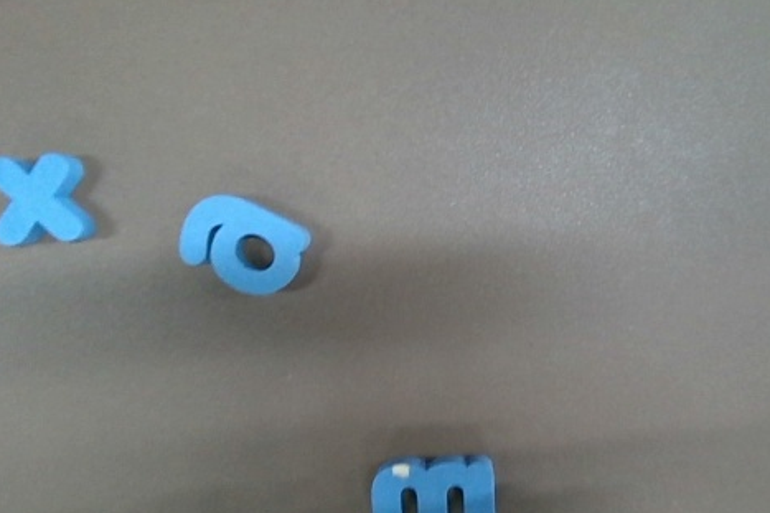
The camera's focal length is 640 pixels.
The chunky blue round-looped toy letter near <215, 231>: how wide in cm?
2.3 cm.
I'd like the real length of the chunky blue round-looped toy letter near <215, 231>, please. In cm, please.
3.4 cm.
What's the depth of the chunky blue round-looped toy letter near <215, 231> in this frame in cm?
18.0 cm.
